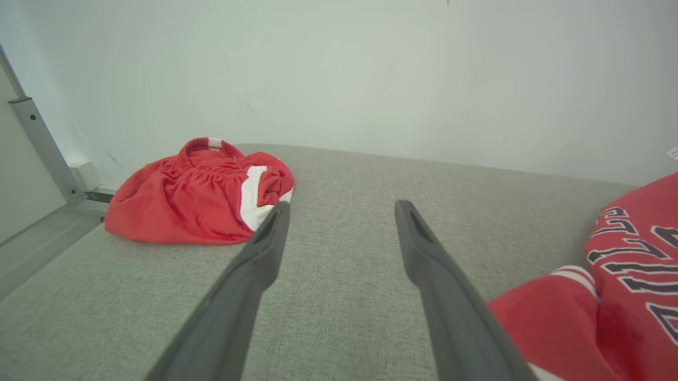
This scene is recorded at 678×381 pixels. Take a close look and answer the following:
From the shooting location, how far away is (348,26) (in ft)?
1.582

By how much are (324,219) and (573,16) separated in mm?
568

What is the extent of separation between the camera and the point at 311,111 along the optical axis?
0.573 metres

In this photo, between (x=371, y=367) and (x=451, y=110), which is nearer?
(x=371, y=367)

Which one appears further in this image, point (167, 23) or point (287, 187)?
point (167, 23)

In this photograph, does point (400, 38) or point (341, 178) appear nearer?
point (341, 178)

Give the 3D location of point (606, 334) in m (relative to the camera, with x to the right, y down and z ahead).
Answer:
(0.171, 0.085, 0.154)

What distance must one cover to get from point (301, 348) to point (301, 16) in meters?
0.556

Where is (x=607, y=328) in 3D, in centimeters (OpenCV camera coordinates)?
(17.3, 8.2, 15.6)

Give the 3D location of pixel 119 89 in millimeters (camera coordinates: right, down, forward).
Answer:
(-545, -280, 612)

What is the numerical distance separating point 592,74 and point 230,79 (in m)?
0.728

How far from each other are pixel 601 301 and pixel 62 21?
40.67 inches

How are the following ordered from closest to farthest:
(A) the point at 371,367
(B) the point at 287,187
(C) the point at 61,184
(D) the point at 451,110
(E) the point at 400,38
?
(A) the point at 371,367, (B) the point at 287,187, (E) the point at 400,38, (D) the point at 451,110, (C) the point at 61,184

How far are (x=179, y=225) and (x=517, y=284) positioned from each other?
30.7cm

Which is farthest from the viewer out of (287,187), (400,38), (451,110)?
(451,110)

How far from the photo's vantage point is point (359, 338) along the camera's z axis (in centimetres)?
17.6

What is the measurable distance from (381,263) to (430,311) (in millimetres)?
152

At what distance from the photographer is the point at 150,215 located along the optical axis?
0.814ft

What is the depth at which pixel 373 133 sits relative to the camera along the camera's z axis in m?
0.577

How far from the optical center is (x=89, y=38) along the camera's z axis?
1.837 feet

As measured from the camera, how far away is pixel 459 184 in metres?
0.343

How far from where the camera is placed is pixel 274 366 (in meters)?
0.163

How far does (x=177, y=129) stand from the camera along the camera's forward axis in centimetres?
64.2
